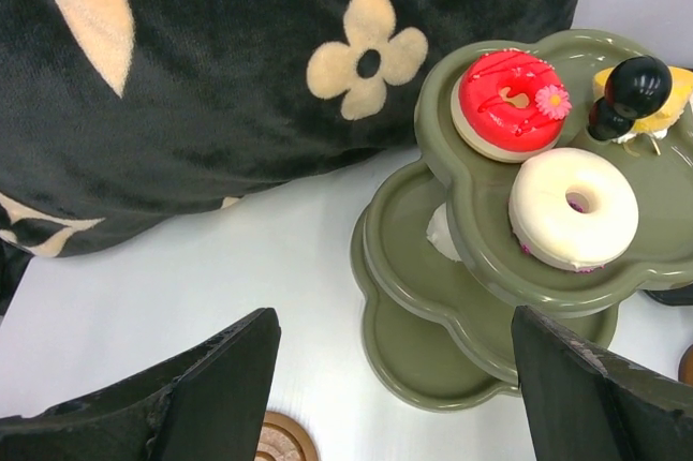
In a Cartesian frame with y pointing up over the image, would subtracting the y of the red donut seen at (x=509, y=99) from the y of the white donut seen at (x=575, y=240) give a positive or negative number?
negative
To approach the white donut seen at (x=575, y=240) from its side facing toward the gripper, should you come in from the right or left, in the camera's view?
left
